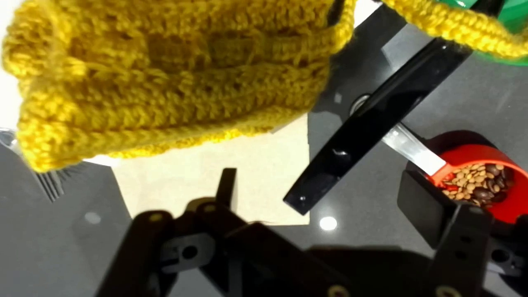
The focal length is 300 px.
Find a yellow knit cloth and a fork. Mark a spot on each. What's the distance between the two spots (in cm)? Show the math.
Yellow knit cloth: at (151, 75), depth ~ 13.5 cm
Fork: at (48, 180), depth ~ 28.1 cm
Offset across the image ~ 16.3 cm
Depth offset = 28.1 - 13.5 = 14.6 cm
Straight-line distance = sqrt(offset across the image**2 + depth offset**2) = sqrt(16.3**2 + 14.6**2) = 21.9 cm
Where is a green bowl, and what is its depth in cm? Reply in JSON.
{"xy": [514, 12], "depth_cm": 16.9}
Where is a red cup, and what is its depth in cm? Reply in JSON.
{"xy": [470, 154], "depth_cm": 21.2}
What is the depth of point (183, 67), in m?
0.14
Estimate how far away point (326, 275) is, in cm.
7.4
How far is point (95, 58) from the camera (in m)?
0.13
